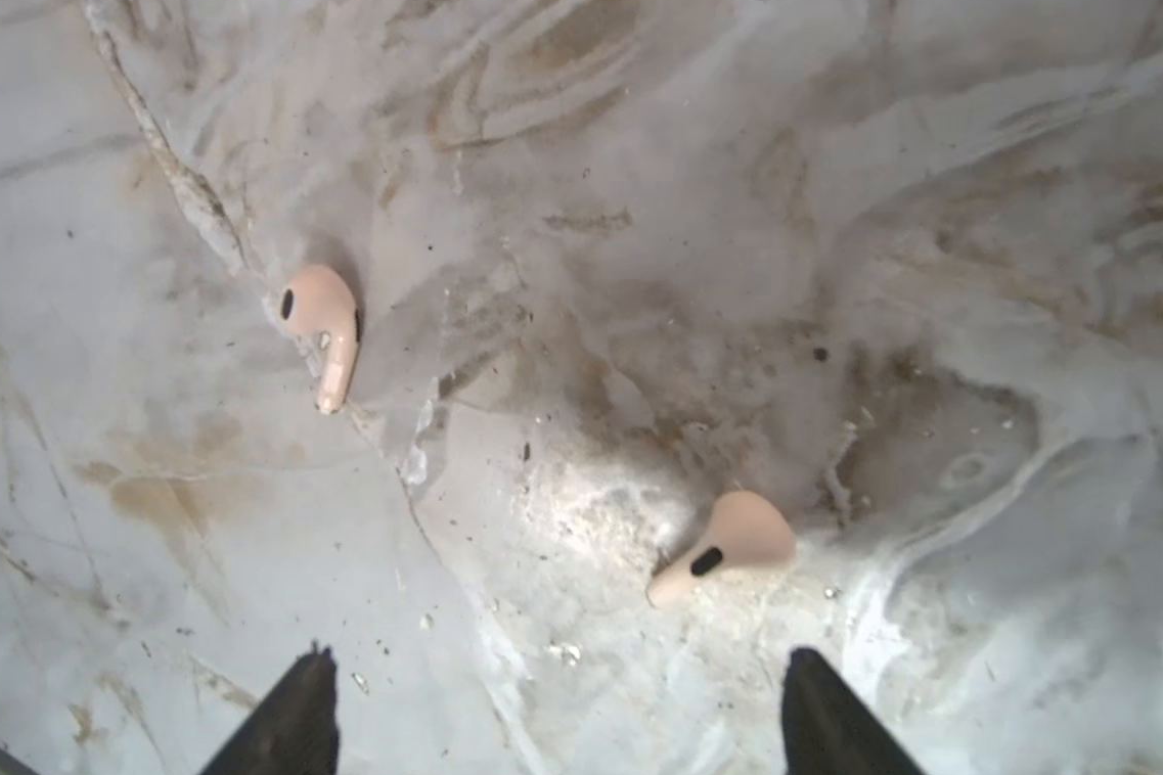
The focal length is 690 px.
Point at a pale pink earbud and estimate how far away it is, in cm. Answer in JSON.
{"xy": [319, 306], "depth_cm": 15.2}
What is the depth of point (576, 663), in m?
0.155
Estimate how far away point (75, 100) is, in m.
0.181
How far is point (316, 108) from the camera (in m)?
0.161
